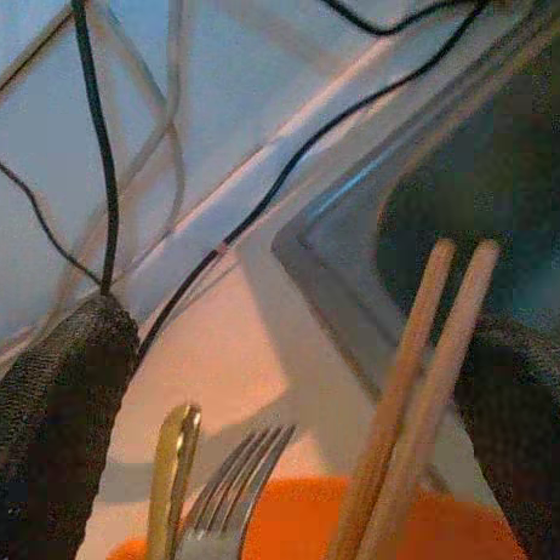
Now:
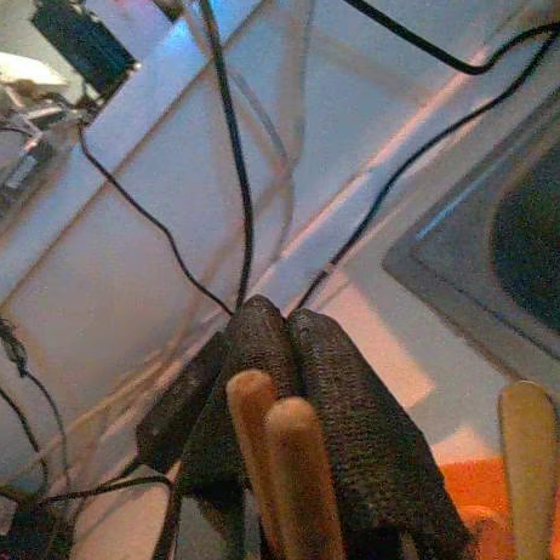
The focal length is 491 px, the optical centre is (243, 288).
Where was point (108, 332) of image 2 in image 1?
out of view
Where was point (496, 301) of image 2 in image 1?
[368, 293]
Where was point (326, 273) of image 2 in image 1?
[217, 253]
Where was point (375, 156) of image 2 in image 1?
[279, 127]
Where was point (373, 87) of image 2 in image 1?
[277, 47]
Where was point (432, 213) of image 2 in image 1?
[329, 193]
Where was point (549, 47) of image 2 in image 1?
[472, 21]
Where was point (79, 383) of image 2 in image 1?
out of view
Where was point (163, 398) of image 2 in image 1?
hidden
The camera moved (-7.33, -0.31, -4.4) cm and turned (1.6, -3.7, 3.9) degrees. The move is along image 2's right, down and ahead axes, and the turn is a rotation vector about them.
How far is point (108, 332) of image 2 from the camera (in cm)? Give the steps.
Match in image 1: out of view, so can't triangulate
Depth ≈ 46.6 cm
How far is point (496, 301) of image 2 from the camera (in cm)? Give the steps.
Match in image 1: (368, 293)
Lens distortion: small
With the camera's turn undone = (368, 293) rotated by (-1.6, 3.7, -3.9) degrees = (403, 297)
Disparity in x = 403 − 496 = -93 px
Pixels from centre = 403 − 243 = 160 px
Depth = (focal length × move right − pixels from centre × move ahead) / disparity = (491 × (-7.33) − 160 × (-4.4)) / (-93) = (-3599.03 − (-704)) / (-93) = -2895.03 / (-93) = 31.1 cm
